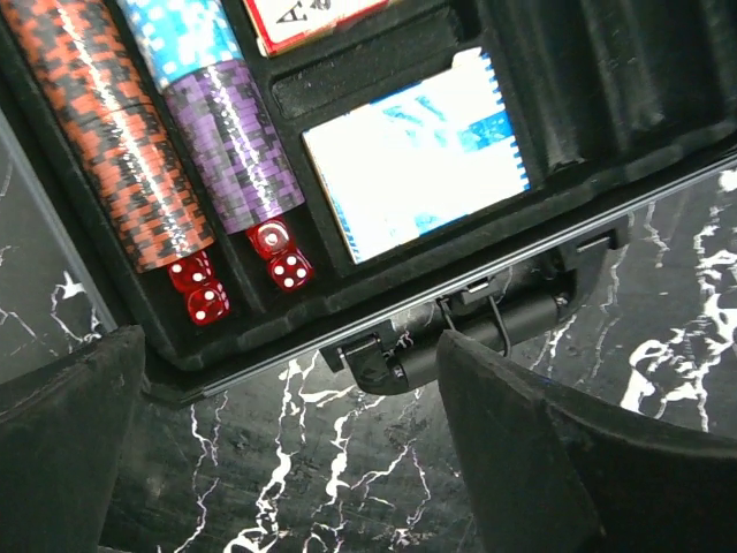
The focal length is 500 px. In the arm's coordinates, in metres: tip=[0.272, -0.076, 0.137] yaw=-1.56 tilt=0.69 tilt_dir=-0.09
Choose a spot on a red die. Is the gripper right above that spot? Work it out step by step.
Red die: at (289, 267)
Going straight down, the gripper lands at: (275, 281)
Gap right in the image ≈ 0.007 m
Gap up in the image ≈ 0.007 m
Image right, in the arm's axes = (cos(yaw), sin(yaw)) = (cos(-1.56), sin(-1.56)) = (0.011, -1.000)
Image up, in the arm's axes = (-sin(yaw), cos(yaw)) = (1.000, 0.011)
Move = gap right · image right + gap up · image up = 0.007 · (0.011, -1.000) + 0.007 · (1.000, 0.011) = (0.007, -0.007) m
New position = tip + move = (0.272, -0.076) + (0.007, -0.007) = (0.279, -0.083) m
Distance to move = √(0.007² + (-0.007)²) = 0.010 m
Lined up (within 0.02 m)? 0.010 < 0.02, so yes
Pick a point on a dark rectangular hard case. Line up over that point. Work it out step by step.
Dark rectangular hard case: at (645, 91)
Going straight down, the gripper lands at: (275, 281)
Gap right in the image ≈ 0.188 m
Gap up in the image ≈ 0.093 m
Image right, in the arm's axes = (cos(yaw), sin(yaw)) = (cos(-1.56), sin(-1.56)) = (0.011, -1.000)
Image up, in the arm's axes = (-sin(yaw), cos(yaw)) = (1.000, 0.011)
Move = gap right · image right + gap up · image up = 0.188 · (0.011, -1.000) + 0.093 · (1.000, 0.011) = (0.095, -0.187) m
New position = tip + move = (0.272, -0.076) + (0.095, -0.187) = (0.367, -0.263) m
Distance to move = √(0.095² + (-0.187)²) = 0.210 m
Already lined up (within 0.02 m)? 0.210 ≥ 0.02, so no
